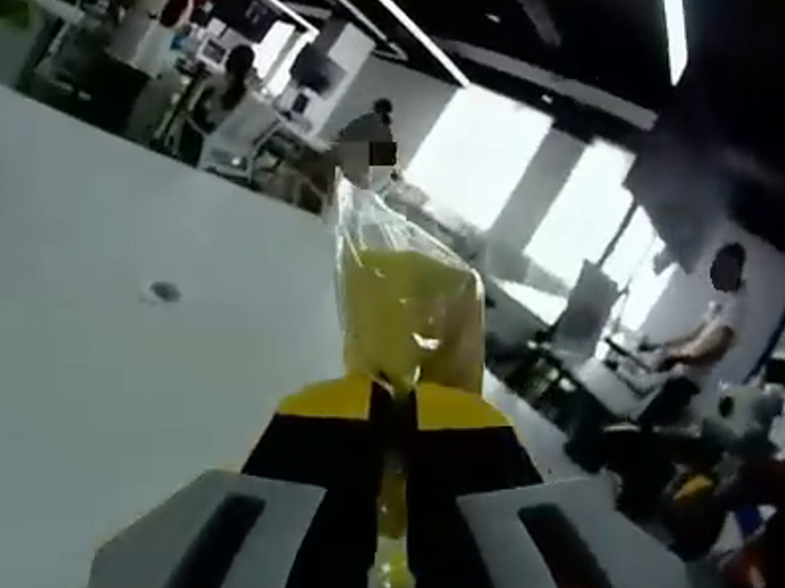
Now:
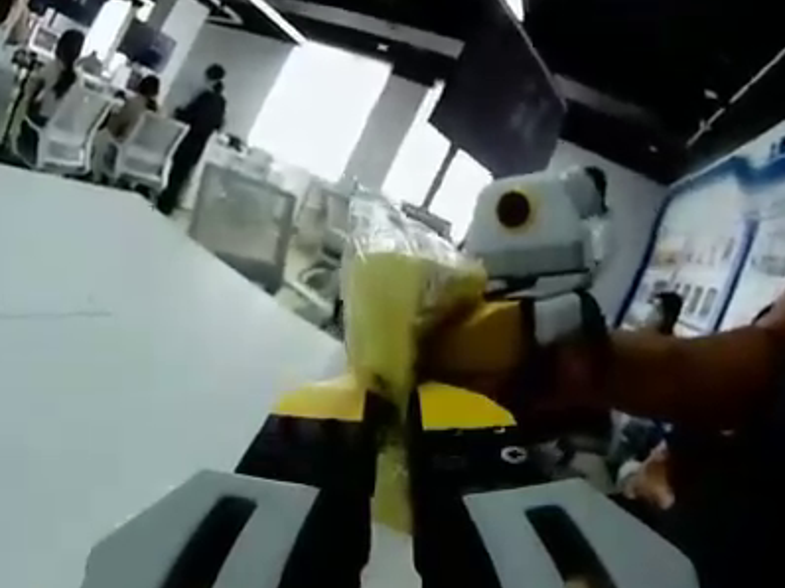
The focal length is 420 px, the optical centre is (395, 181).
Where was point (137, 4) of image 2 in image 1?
[300, 30]
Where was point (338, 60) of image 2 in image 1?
[500, 106]
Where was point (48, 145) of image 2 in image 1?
[211, 150]
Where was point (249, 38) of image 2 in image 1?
[413, 75]
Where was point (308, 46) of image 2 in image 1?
[472, 89]
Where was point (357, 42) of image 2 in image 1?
[521, 91]
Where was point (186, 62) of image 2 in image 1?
[349, 91]
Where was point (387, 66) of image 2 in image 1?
[549, 118]
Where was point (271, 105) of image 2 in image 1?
[431, 144]
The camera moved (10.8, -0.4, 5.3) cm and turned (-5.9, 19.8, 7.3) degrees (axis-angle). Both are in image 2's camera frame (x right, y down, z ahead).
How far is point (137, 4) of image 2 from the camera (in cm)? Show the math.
Match in image 1: (300, 30)
Lens distortion: too large to triangulate
Depth ≈ 515.2 cm
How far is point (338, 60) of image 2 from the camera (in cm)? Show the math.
Match in image 1: (500, 106)
Lens distortion: small
Corrected for the turn = (500, 106) rotated by (5.9, -19.8, -7.3) degrees = (340, 59)
Shift in x = 340 - 338 = 2 px, too small to triangulate
Depth ≈ 503.8 cm
